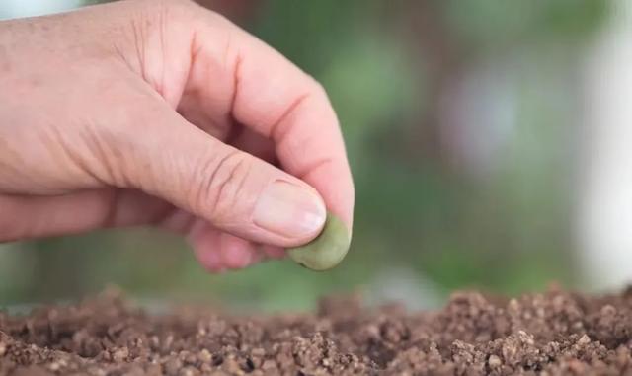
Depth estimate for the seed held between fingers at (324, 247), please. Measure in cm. around 32.4 cm
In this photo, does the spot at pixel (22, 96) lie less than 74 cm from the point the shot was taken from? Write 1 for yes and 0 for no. 1
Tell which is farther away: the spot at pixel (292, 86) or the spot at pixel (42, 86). the spot at pixel (292, 86)
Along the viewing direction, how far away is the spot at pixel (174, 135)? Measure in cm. around 30.3 cm
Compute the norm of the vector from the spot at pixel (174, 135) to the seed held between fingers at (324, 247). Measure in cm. around 4.8 cm
